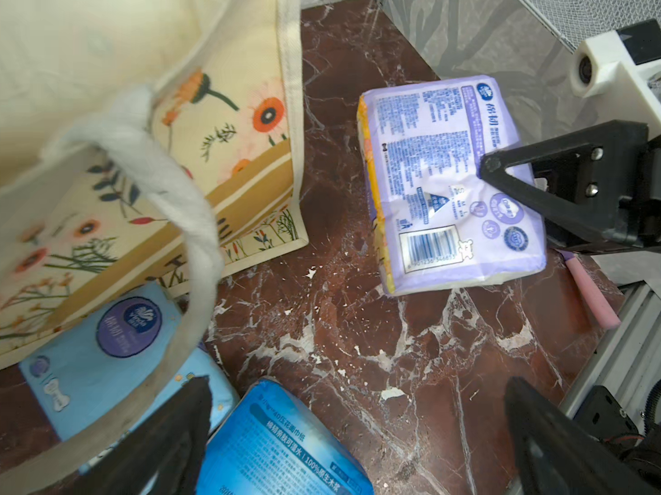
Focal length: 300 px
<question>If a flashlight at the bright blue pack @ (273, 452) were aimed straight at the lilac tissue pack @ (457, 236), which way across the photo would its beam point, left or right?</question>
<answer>right</answer>
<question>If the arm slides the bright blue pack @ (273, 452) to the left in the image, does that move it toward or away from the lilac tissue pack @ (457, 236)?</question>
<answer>away from</answer>
